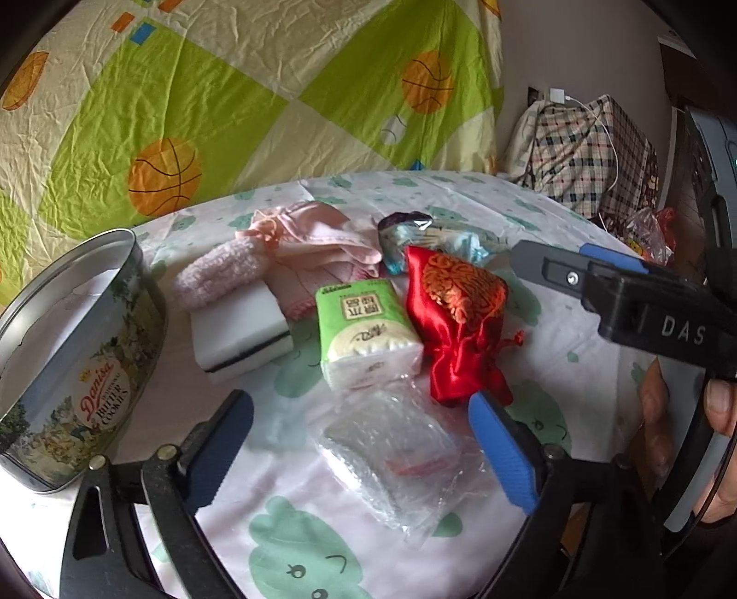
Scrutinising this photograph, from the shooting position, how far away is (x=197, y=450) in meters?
0.066

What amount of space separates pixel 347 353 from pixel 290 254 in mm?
92

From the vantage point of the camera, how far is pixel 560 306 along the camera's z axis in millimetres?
199

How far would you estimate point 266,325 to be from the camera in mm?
150

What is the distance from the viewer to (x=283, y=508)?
0.098 m

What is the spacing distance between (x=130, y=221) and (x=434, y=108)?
661 millimetres

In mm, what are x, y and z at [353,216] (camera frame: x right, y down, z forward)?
(-8, -120, 330)

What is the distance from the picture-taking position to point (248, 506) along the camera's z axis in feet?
0.317

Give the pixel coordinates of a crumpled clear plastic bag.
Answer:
(396, 454)

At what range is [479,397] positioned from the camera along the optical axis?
9.7 centimetres

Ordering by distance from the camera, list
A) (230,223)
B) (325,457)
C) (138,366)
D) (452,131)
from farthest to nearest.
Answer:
(452,131)
(230,223)
(138,366)
(325,457)

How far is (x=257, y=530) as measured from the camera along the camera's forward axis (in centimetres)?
8.9

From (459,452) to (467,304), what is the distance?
8.0 centimetres

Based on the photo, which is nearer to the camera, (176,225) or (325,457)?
(325,457)

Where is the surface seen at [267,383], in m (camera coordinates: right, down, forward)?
(-0.052, 0.038, 0.150)

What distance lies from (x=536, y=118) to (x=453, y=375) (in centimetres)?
82.0

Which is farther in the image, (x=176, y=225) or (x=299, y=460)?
(x=176, y=225)

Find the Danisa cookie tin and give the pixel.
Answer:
[69, 360]

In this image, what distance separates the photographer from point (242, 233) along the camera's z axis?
0.176 m
